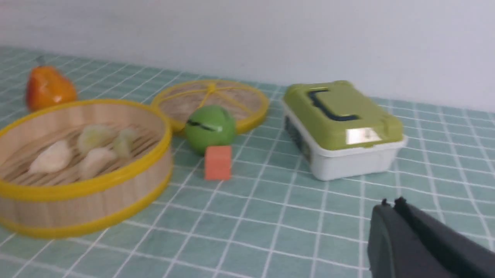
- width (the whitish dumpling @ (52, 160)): 33 millimetres
